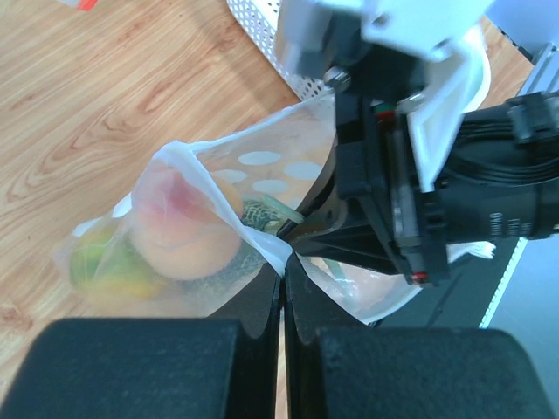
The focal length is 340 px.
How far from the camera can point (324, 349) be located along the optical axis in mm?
33

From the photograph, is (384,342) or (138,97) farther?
(138,97)

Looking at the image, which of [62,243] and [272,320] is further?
[62,243]

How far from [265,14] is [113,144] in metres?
0.211

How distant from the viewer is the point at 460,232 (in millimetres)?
132

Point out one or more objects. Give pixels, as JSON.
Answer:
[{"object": "yellow fruit", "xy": [105, 270]}, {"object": "peach", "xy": [188, 231]}]

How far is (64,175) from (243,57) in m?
0.251

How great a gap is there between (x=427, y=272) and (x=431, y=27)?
0.110 meters

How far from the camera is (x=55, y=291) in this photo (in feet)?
1.044

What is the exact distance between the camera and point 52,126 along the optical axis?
34.9 cm

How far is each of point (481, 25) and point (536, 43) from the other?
0.444 feet

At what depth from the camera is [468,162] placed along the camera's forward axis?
123 millimetres

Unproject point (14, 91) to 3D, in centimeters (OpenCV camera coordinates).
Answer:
(-27.8, -12.4, 34.6)

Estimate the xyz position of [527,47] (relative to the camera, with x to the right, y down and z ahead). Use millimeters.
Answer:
(451, -306, 626)

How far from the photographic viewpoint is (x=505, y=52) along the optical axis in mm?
582

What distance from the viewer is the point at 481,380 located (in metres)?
0.030

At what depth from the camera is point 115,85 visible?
0.377m

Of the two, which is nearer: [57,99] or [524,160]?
[524,160]
